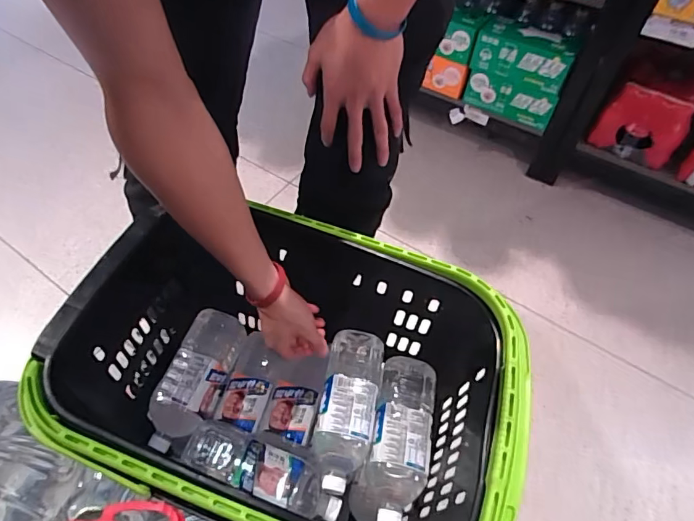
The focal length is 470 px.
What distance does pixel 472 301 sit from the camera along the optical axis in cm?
61.4

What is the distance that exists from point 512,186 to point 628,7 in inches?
19.94

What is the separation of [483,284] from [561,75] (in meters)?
0.841

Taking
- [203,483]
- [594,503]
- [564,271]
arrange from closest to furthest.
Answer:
1. [203,483]
2. [594,503]
3. [564,271]

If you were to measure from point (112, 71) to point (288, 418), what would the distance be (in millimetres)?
549

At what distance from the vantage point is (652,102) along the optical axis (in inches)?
45.27

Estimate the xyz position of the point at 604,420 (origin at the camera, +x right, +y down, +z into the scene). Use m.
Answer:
(0.508, 0.318, 0.962)

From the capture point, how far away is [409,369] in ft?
2.383

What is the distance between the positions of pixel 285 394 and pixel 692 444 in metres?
0.799

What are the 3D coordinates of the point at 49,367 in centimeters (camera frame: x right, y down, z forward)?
(-31.4, 11.3, 47.0)

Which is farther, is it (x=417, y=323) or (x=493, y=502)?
(x=417, y=323)

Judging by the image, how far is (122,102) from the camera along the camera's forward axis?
0.358 meters

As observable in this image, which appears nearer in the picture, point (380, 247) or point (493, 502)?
point (493, 502)

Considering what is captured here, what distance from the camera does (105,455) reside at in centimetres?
43.3

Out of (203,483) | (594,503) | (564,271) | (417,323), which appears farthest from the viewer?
(564,271)

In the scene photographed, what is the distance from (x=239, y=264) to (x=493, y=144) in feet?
3.974

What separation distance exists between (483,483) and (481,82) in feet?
3.631

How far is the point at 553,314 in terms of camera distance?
3.699 ft

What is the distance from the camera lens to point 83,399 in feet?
1.758

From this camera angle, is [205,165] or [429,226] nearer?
[205,165]

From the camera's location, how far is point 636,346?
3.554 ft

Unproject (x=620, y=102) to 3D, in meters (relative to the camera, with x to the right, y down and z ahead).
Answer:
(0.663, -0.384, 1.186)

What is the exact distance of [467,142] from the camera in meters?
1.517
